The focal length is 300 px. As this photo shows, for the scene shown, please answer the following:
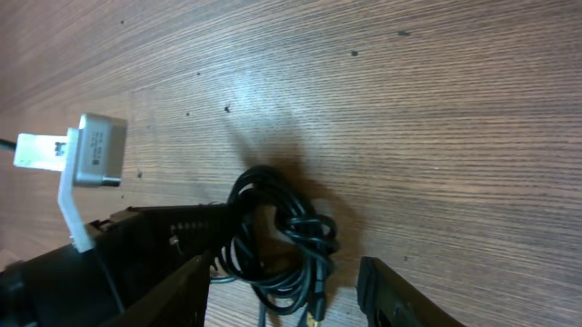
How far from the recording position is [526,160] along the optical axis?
159mm

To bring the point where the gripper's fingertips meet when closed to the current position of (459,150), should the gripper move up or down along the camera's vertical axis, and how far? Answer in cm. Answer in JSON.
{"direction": "up", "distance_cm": 4.2}

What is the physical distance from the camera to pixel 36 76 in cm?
46.0

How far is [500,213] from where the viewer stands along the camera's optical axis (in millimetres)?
167

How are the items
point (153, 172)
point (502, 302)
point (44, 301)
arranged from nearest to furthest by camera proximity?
point (44, 301) < point (502, 302) < point (153, 172)

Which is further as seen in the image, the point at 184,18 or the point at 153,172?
the point at 153,172

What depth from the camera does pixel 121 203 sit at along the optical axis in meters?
0.366

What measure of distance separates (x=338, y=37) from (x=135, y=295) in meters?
0.206

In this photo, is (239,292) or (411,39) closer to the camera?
(411,39)

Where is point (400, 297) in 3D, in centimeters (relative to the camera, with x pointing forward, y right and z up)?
(6.7, 2.6, -3.1)

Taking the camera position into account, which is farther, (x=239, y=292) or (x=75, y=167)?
(x=239, y=292)

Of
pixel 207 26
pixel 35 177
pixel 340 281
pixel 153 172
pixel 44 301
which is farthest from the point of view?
pixel 35 177

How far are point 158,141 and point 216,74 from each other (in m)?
0.108

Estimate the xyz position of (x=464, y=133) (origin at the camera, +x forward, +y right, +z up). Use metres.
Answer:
(0.172, 0.104, 0.017)

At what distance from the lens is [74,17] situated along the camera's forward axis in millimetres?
386

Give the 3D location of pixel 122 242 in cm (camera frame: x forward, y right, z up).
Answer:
(16.3, -9.2, -4.4)

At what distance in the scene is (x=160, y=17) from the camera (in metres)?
0.299

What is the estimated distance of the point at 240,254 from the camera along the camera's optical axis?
243 millimetres

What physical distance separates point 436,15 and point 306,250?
0.170m

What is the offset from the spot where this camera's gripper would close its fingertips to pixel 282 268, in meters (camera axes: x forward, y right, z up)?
(0.147, -0.005, -0.052)

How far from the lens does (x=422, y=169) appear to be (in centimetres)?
18.6

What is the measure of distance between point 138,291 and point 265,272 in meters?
0.108

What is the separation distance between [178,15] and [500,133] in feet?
0.940

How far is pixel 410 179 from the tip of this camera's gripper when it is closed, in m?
0.126

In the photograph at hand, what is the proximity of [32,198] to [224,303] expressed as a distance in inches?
17.93

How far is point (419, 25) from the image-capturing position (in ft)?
0.588

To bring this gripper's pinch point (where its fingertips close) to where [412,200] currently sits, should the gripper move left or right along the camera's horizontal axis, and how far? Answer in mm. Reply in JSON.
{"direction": "right", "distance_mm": 81}
